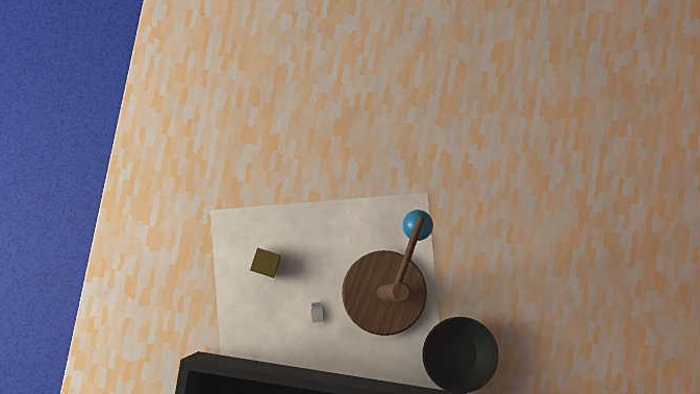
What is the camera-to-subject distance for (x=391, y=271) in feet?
4.496

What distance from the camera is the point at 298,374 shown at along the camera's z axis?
49.02 inches

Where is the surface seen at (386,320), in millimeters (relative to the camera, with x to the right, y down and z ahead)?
(54, 181, 1363)

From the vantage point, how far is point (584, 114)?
1.419 metres

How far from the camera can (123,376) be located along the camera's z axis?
1359mm

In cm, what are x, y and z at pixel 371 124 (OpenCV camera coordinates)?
(3.2, -10.9, 140.8)

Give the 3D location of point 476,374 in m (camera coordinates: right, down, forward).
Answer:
(0.184, 0.259, 1.358)

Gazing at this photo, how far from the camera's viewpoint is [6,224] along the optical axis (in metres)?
2.125

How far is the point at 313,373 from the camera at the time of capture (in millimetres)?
1297

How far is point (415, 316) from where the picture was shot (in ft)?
4.477

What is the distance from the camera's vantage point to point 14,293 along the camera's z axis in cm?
210.9

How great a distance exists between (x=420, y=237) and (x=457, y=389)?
0.284 metres

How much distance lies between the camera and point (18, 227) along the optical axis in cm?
212.5
